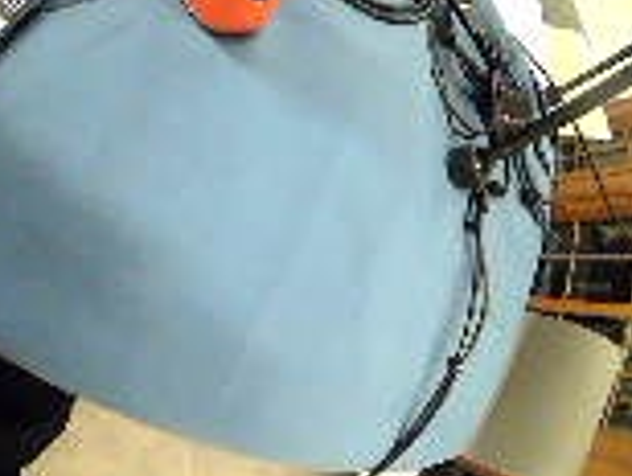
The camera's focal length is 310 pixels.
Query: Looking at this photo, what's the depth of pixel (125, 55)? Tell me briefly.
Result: Close to 11.7 centimetres.
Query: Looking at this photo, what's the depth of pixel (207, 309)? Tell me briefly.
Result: Close to 14.0 centimetres.
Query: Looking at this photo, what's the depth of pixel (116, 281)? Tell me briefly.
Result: Close to 11.8 centimetres.
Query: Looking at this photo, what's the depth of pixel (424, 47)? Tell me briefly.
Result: Close to 23.7 centimetres.
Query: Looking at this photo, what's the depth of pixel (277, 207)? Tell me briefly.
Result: Close to 16.0 centimetres.
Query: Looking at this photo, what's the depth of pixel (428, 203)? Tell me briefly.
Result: Close to 22.6 centimetres.
